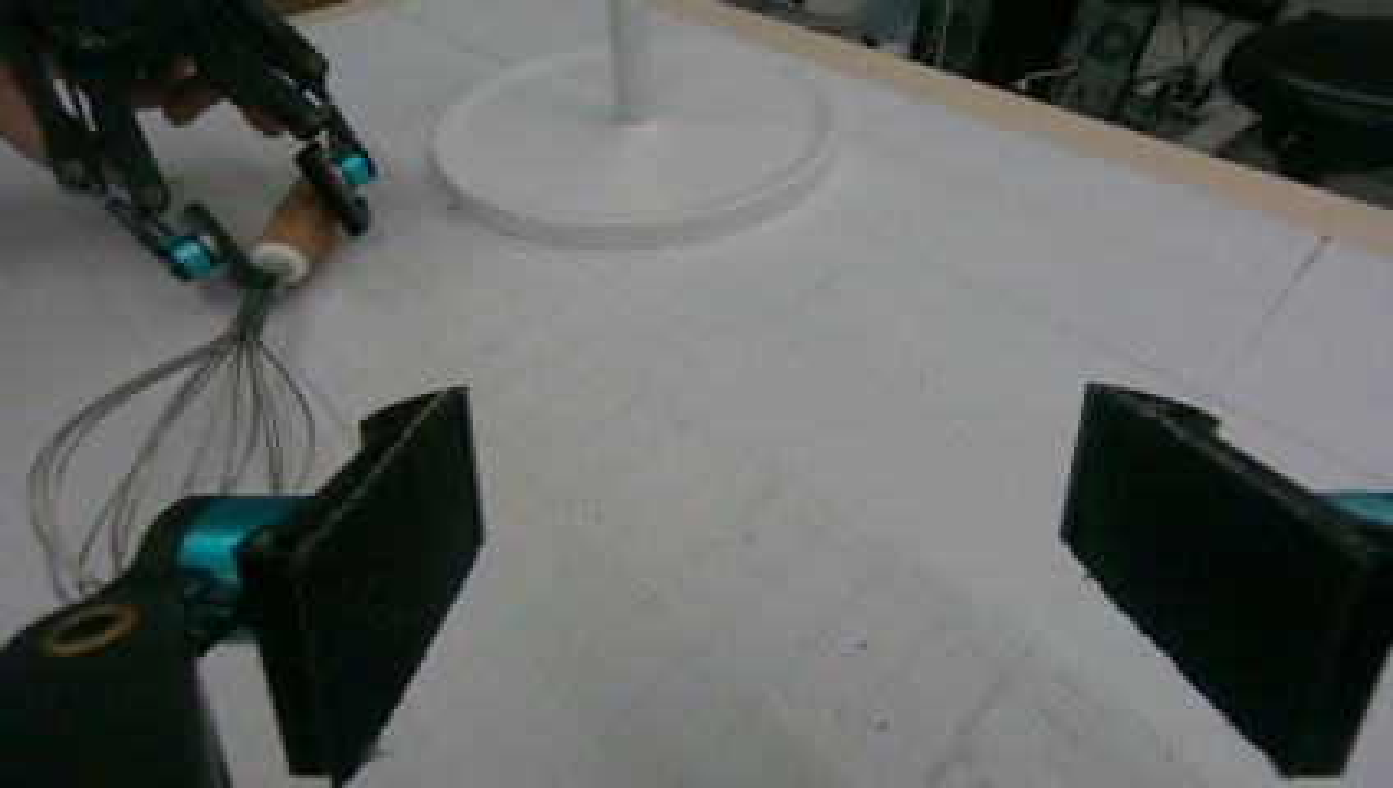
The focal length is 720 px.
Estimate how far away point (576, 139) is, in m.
0.355
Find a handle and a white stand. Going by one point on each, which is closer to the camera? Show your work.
Handle: pixel (297, 234), depth ≈ 28.3 cm
White stand: pixel (612, 149), depth ≈ 34.6 cm
Comparison: 28.3 < 34.6
Answer: handle
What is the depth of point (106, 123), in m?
0.245
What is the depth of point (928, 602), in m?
0.185
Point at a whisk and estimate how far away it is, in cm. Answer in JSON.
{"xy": [254, 441], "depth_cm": 23.3}
